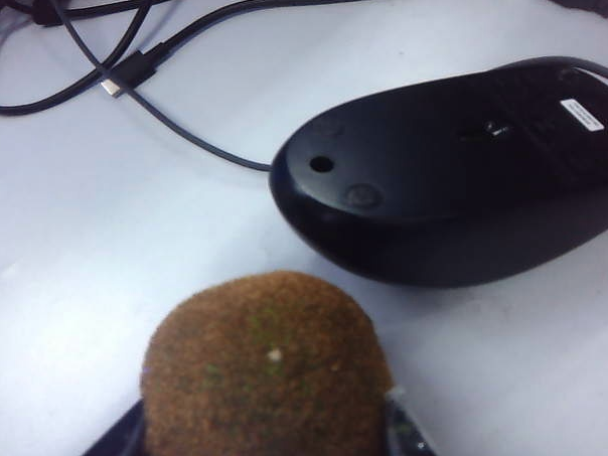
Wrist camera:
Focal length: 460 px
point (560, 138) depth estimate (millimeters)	114
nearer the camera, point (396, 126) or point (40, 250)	point (396, 126)
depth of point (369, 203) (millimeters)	108
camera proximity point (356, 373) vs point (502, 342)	point (356, 373)
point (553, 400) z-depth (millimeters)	117
